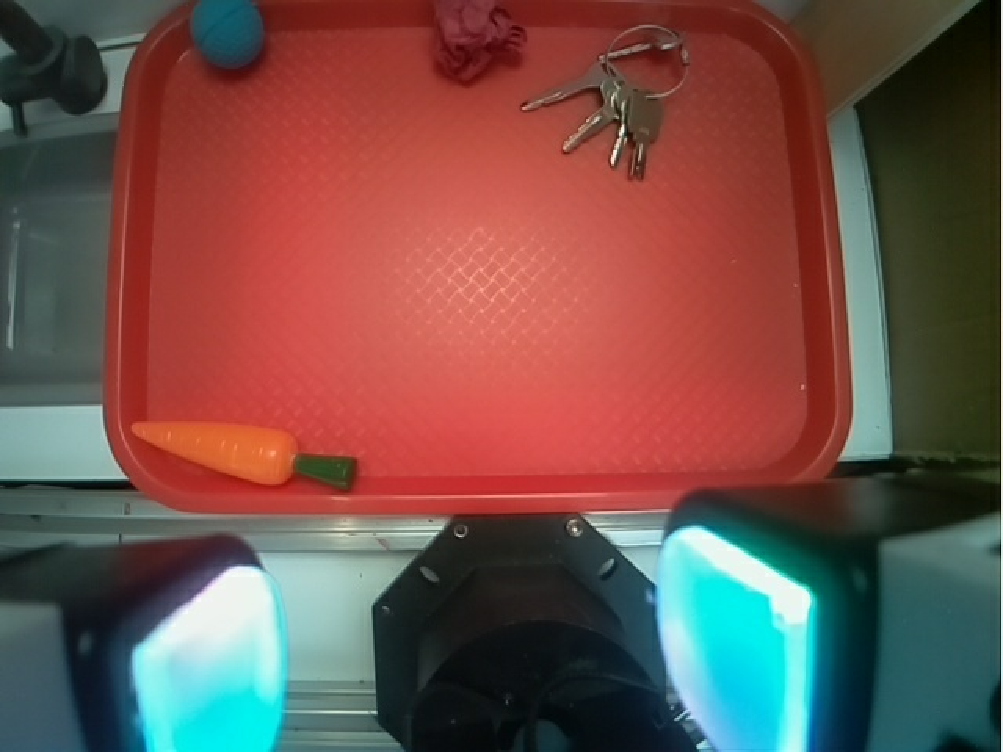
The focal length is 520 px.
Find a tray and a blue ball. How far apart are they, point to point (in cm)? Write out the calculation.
Tray: at (470, 282), depth ≈ 29.8 cm
Blue ball: at (229, 32), depth ≈ 28.3 cm
Difference across the image ≈ 20.3 cm
Depth difference = 29.8 - 28.3 = 1.5 cm
Straight-line distance = √(difference across the image² + depth difference²) = √(20.3² + 1.5²) = 20.4 cm
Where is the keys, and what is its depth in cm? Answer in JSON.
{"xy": [615, 104], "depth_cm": 30.1}
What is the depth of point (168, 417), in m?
0.293
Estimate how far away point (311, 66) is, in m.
0.306
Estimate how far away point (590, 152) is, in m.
0.304
